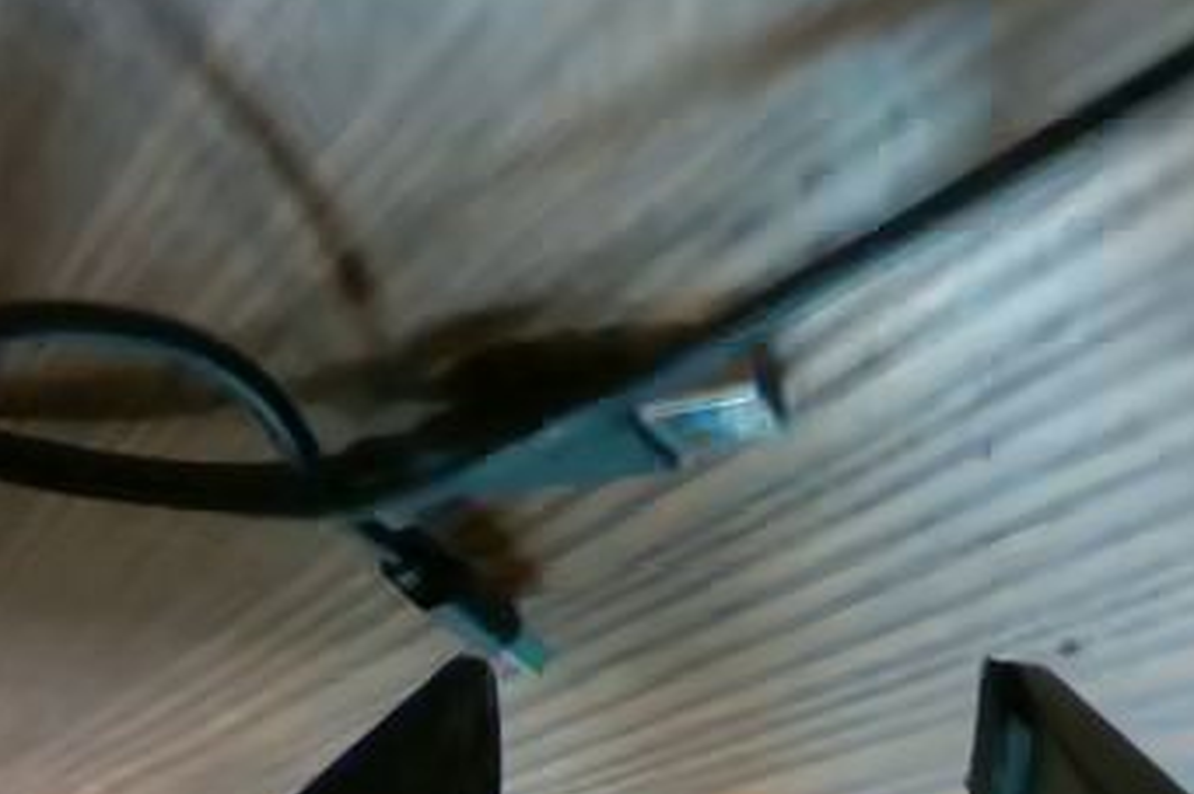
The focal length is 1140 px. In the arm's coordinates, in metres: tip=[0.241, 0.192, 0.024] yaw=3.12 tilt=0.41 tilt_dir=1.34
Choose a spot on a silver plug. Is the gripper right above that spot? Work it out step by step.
Silver plug: pixel (702, 417)
Spot straight below the gripper: (786, 397)
Offset right in the image ≈ -0.008 m
Offset up in the image ≈ -0.003 m
Image right, in the arm's axes = (cos(yaw), sin(yaw)) = (cos(3.12), sin(3.12)) = (-1.000, 0.022)
Image up, in the arm's axes = (-sin(yaw), cos(yaw)) = (-0.022, -1.000)
Move = offset right · image right + offset up · image up = -0.008 · (-1.000, 0.022) + (-0.003) · (-0.022, -1.000) = (0.008, 0.003) m
New position = tip + move = (0.241, 0.192) + (0.008, 0.003) = (0.249, 0.195) m
Length of the move = √(0.008² + 0.003²) = 0.009 m
Lined up (within 0.02 m)? 0.009 < 0.02, so yes
